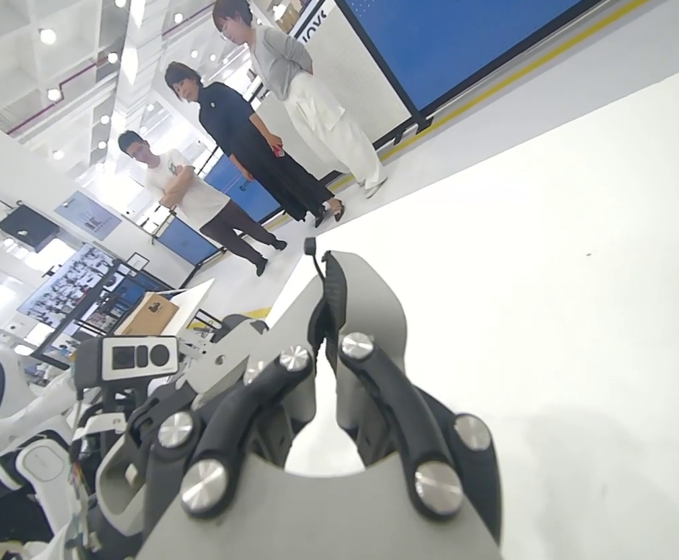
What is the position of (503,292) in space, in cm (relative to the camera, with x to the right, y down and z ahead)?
(16.2, 1.2, 30.2)

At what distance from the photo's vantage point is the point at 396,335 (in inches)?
3.80

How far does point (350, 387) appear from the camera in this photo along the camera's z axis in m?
0.085

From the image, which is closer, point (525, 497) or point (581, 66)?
point (525, 497)

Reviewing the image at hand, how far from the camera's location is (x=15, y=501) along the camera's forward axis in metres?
1.304

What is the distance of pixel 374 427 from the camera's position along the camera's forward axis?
0.080 m

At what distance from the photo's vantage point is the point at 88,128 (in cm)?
431.9

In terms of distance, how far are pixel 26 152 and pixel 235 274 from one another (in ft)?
10.493

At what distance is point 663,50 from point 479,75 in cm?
101.0

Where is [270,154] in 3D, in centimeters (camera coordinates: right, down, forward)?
(-50.1, -95.7, 230.8)

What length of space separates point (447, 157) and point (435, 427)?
2051 mm

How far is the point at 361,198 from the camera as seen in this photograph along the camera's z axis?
7.807ft

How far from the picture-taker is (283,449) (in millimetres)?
87

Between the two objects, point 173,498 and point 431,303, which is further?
point 431,303

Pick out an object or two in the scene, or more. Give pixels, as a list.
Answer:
- zip tie (310,246)

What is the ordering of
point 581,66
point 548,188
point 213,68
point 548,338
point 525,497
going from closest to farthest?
point 525,497 < point 548,338 < point 548,188 < point 581,66 < point 213,68

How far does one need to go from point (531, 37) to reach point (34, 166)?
536.6cm

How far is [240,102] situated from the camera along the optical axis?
2122mm
